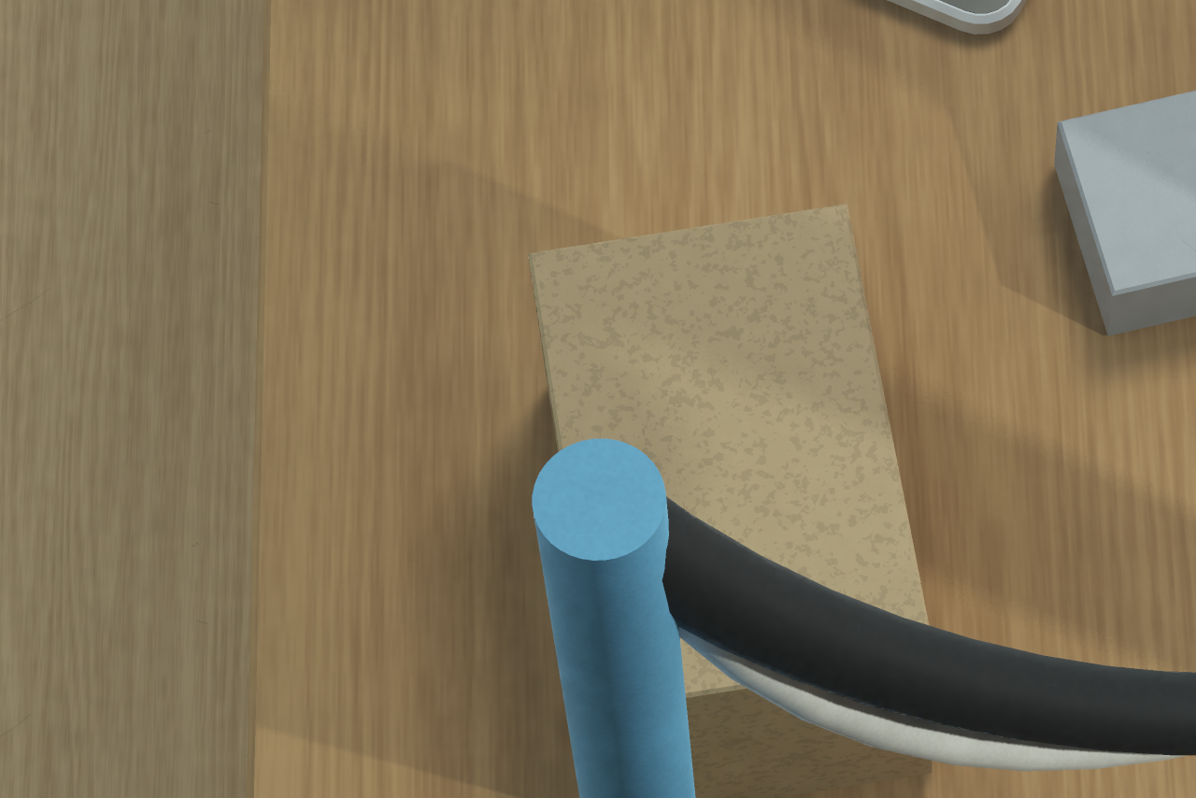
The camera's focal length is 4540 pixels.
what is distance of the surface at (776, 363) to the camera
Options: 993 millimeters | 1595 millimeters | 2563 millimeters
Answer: 993 millimeters
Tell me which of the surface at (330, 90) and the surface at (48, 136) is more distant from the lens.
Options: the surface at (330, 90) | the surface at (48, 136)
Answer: the surface at (48, 136)
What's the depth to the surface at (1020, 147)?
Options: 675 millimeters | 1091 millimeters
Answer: 1091 millimeters
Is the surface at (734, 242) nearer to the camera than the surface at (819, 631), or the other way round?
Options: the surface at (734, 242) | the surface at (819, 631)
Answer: the surface at (819, 631)
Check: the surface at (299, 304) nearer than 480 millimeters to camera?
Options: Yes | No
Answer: No
